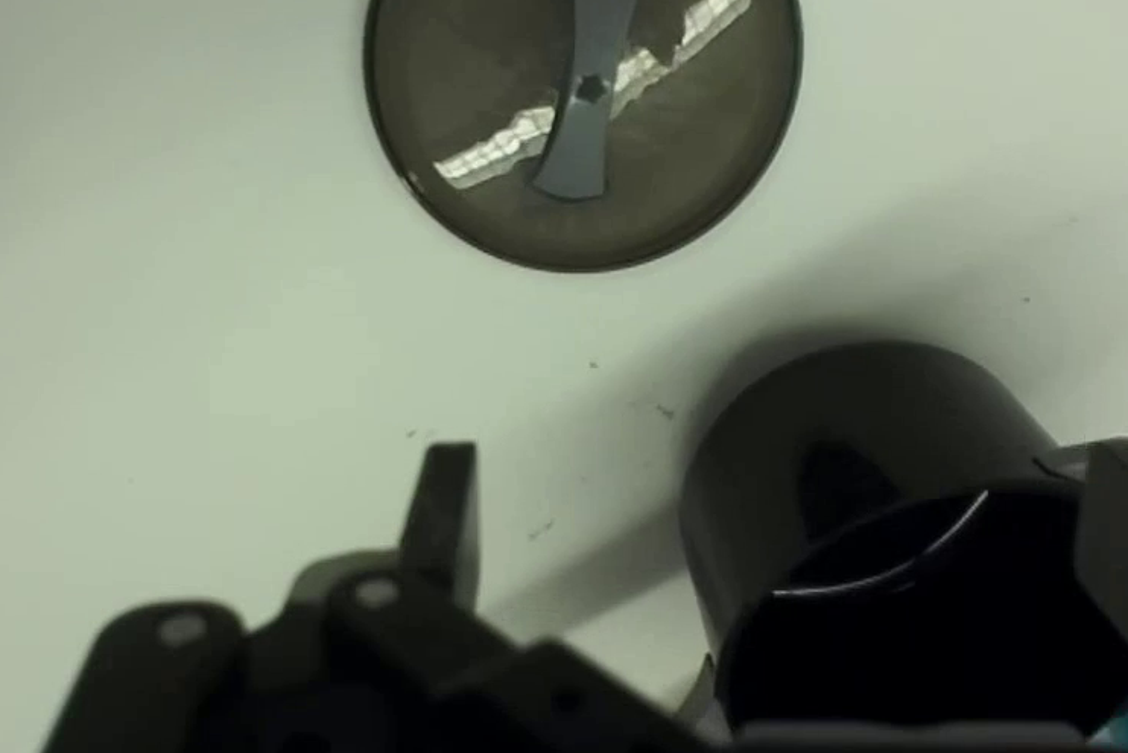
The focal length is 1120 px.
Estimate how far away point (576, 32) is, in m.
0.28
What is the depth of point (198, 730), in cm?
9.5
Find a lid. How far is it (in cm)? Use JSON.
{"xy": [581, 15], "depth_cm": 27.9}
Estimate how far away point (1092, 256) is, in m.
0.33
